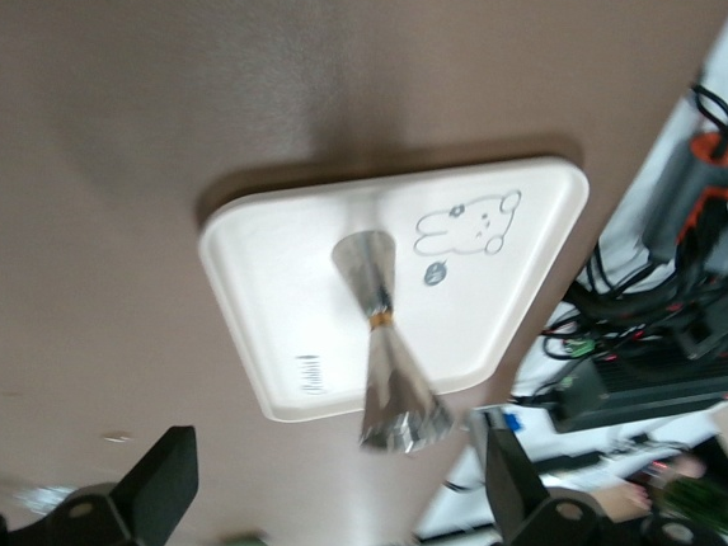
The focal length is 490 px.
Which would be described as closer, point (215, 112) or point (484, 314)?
point (215, 112)

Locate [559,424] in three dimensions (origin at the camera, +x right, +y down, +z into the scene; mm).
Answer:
(239, 185, 596)

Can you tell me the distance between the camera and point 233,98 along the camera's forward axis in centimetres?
20.6

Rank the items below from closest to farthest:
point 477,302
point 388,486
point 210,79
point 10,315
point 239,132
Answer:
point 210,79
point 239,132
point 10,315
point 477,302
point 388,486

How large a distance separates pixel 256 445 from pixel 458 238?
376 mm

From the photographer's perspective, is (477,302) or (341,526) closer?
(477,302)

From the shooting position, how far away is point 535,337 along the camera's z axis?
47.4cm

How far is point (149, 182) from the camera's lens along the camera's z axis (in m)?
0.233

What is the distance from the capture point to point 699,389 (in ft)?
1.832

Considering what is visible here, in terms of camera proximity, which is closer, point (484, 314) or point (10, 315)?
point (10, 315)

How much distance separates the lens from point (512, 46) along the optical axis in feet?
0.694

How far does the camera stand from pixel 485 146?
0.840 feet

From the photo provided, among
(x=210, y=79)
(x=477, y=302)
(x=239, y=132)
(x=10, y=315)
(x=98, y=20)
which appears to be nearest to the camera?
(x=98, y=20)

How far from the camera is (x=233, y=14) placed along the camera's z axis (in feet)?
0.586

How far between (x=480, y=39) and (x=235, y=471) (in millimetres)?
584

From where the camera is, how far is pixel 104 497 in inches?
4.43

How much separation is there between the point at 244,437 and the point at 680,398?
1.691 feet

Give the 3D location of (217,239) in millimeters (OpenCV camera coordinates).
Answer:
(-78, -18, 265)

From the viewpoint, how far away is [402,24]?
0.194 m

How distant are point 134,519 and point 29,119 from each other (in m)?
0.164

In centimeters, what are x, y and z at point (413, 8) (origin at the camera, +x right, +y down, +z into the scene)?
(1.9, -10.3, 19.0)

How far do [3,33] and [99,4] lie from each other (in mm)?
35
